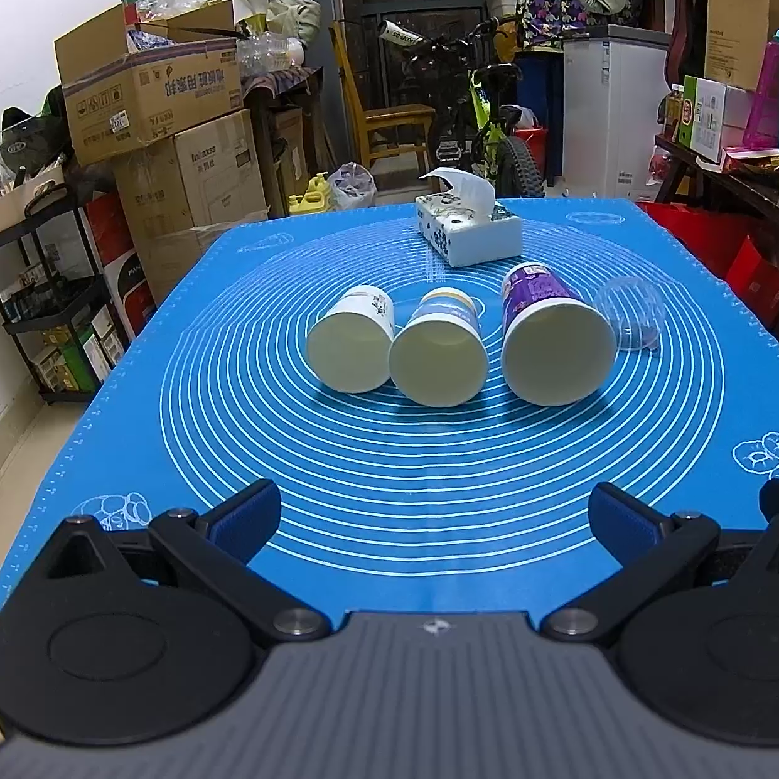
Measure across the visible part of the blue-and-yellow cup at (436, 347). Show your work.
Actual size ~ 6.3 cm
Edges: (391, 347), (484, 347)
Size in the image = 484 - 391 = 93 px
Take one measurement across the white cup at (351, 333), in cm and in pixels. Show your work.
Actual size ~ 8.8 cm
Edges: (344, 392), (357, 285)
Size in the image = sqrt((357 - 344)**2 + (392 - 285)**2) = 108 px
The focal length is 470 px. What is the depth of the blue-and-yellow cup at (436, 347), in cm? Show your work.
Distance = focal length * actual size / size in the image = 470 * 6.3 / 93 = 31.8 cm
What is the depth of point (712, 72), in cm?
90.5
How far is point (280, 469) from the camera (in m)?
0.303
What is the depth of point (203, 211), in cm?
103.8
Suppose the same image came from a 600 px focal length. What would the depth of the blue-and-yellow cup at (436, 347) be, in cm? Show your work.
Distance = focal length * actual size / size in the image = 600 * 6.3 / 93 = 40.6 cm
